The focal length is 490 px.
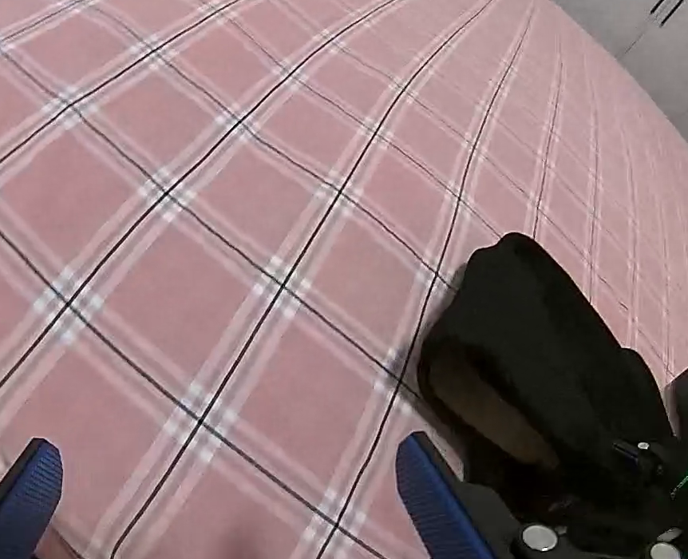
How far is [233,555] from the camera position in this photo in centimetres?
18.0

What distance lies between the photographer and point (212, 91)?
301mm

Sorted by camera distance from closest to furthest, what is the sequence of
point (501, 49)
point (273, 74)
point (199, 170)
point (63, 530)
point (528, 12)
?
point (63, 530) < point (199, 170) < point (273, 74) < point (501, 49) < point (528, 12)

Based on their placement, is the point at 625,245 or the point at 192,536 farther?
the point at 625,245

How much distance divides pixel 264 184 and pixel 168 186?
0.193 ft

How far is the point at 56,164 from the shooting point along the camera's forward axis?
0.218 m

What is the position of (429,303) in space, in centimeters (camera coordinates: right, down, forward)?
(5.4, 1.4, 30.1)

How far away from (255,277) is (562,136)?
0.483 m

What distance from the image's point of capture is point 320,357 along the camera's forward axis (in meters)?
0.246

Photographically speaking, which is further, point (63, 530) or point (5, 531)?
point (63, 530)

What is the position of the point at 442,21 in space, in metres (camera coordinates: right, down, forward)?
(0.144, -0.331, 0.566)

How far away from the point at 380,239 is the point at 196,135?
13.0cm

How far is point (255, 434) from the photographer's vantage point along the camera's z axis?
0.211 metres

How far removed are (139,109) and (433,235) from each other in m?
0.209

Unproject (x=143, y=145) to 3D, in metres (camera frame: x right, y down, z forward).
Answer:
(-0.111, -0.078, 0.253)

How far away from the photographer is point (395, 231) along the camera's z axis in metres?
0.317

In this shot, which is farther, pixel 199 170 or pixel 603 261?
pixel 603 261

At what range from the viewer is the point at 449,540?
0.090m

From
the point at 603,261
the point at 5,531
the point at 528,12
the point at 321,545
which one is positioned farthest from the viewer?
the point at 528,12

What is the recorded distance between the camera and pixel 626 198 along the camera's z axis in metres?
0.586

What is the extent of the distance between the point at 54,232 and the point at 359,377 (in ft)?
0.559

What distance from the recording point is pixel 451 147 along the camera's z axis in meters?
0.403

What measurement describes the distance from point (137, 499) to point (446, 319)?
182 mm
